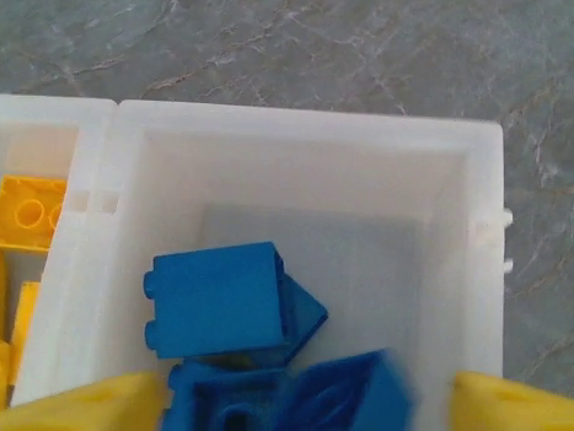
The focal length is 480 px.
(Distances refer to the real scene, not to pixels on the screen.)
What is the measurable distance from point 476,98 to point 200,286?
16.2 cm

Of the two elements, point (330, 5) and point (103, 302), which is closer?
point (103, 302)

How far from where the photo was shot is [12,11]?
0.27 meters

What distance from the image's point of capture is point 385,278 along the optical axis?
206 millimetres

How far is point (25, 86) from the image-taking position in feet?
0.85

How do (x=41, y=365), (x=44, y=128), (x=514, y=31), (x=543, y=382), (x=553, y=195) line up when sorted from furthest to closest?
(x=514, y=31) > (x=553, y=195) > (x=543, y=382) > (x=44, y=128) > (x=41, y=365)

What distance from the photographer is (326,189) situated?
0.598 ft

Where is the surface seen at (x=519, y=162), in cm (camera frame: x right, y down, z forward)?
(10.7, -2.4, 21.7)

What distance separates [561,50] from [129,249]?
22.1 cm

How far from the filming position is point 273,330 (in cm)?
14.4

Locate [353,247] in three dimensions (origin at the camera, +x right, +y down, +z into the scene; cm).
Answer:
(2.9, 1.4, 21.0)

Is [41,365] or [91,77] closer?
[41,365]

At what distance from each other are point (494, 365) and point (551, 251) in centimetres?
10.3

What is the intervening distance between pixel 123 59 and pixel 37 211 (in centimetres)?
9.6

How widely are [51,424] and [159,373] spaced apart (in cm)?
9.7

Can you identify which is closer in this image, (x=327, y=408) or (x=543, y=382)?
(x=327, y=408)

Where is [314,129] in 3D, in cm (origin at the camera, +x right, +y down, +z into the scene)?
(0.8, -2.6, 14.5)

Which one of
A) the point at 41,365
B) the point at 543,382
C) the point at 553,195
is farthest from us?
the point at 553,195

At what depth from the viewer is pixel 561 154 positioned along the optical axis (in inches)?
8.50

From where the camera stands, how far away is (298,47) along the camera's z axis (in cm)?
24.6

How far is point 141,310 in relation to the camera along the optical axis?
15.5 cm

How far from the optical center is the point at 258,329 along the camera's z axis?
0.14 metres
